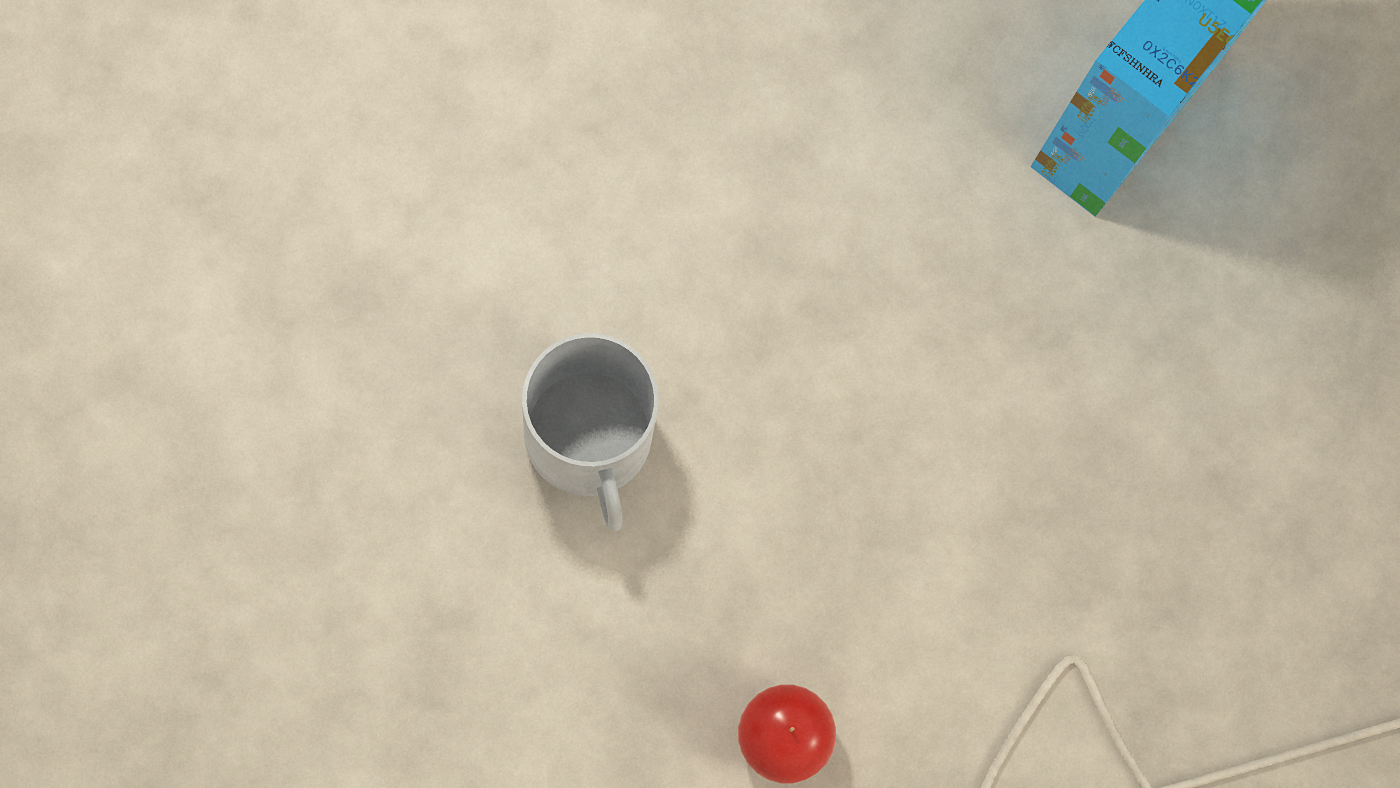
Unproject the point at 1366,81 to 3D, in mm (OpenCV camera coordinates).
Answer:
(502, -235, 1896)

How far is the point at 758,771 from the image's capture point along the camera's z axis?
1722 millimetres

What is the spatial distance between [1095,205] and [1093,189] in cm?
2.5

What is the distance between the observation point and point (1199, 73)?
5.388 ft

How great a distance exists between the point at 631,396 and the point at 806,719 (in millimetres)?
269

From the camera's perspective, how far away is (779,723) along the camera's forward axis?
5.597 feet

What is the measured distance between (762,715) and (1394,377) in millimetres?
538

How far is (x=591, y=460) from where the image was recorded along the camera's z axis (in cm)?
179.6

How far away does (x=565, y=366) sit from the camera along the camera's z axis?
5.815ft

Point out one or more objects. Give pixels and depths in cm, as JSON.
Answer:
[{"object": "box", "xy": [1137, 93], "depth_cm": 164.0}]

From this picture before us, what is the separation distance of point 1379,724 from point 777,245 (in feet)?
1.802

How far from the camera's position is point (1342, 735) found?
1784 mm

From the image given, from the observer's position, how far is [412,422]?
1798 mm

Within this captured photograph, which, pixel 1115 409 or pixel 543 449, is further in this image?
pixel 1115 409

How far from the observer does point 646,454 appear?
69.87 inches

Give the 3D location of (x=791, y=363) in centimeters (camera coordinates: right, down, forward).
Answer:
(6.6, -2.2, 182.4)

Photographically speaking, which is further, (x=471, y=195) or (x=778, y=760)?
(x=471, y=195)
